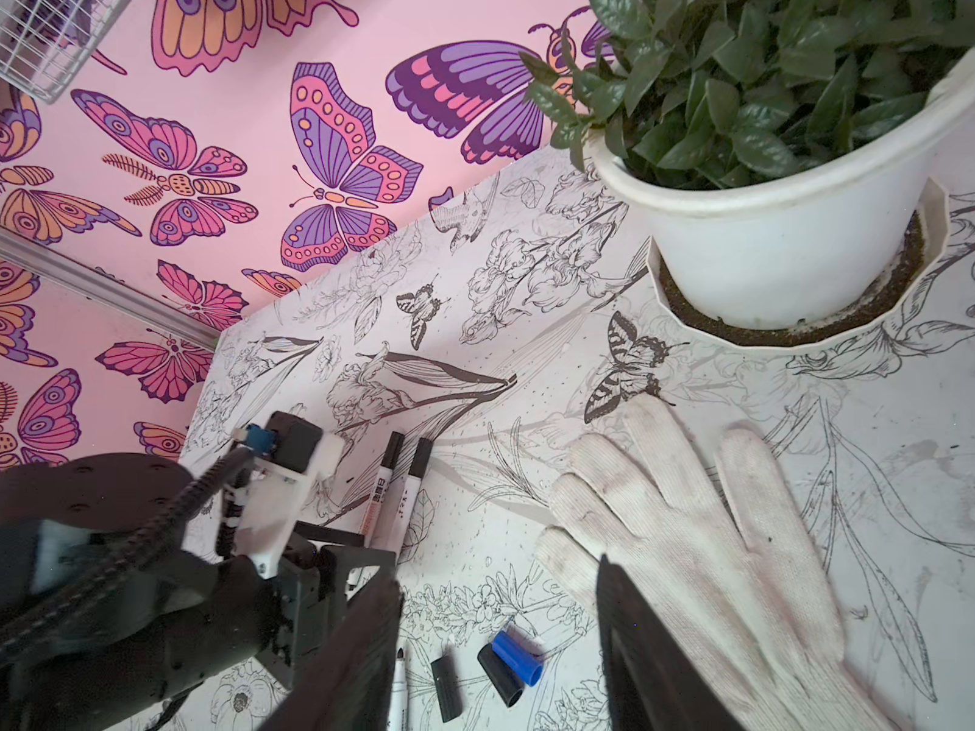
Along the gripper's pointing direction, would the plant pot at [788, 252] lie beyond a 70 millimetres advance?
Yes.

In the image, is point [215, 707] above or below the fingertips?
Point [215, 707] appears below the fingertips in the image.

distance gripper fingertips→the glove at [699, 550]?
The glove at [699, 550] is located 197 millimetres from the end effector's fingertips.

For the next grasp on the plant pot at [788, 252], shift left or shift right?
For alignment with the plant pot at [788, 252], the direction of travel is right.

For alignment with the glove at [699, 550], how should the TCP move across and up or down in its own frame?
To line the gripper up with the glove at [699, 550] in its own frame, it should move 118 millimetres right and 115 millimetres down.

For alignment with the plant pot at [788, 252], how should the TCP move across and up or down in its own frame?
To line the gripper up with the plant pot at [788, 252] in its own frame, it should move 141 millimetres right and 41 millimetres up.

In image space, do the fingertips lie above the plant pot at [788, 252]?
No.

